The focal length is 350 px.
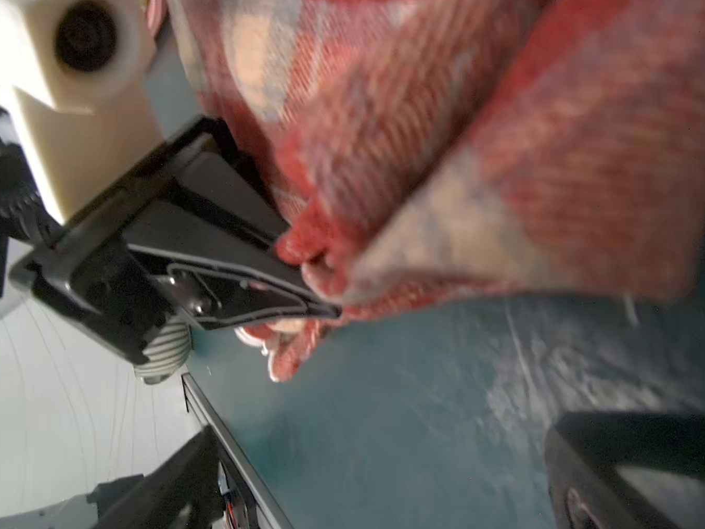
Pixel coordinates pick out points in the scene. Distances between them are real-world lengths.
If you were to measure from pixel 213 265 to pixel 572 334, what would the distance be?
119 millimetres

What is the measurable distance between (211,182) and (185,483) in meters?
0.10

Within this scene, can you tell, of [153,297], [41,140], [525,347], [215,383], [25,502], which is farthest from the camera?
[25,502]

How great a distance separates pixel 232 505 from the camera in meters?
0.40

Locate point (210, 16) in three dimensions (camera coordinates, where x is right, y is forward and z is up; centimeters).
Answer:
(-6.0, 14.9, 9.8)

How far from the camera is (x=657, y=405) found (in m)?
0.08

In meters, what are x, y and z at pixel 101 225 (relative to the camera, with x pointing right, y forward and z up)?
(-0.095, 0.139, 0.014)

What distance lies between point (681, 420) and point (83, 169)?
194 mm

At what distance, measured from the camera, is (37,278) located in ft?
0.44

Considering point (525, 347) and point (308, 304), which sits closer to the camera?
point (525, 347)

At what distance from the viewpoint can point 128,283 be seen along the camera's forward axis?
0.15 metres

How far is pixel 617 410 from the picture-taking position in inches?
3.28

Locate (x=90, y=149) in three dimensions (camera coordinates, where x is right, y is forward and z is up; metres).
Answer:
(-0.097, 0.134, 0.040)

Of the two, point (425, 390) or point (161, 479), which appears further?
point (425, 390)

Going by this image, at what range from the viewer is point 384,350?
15.4 centimetres

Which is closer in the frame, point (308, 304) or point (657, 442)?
point (657, 442)

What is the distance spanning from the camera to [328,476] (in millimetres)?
220

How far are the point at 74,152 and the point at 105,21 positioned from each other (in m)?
0.05

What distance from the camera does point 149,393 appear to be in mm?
695

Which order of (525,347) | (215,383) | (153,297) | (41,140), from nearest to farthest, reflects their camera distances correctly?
(525,347), (41,140), (153,297), (215,383)

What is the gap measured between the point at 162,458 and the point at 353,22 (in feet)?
2.72

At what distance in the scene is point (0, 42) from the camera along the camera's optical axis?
0.329ft

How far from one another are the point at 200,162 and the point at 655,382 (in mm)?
165
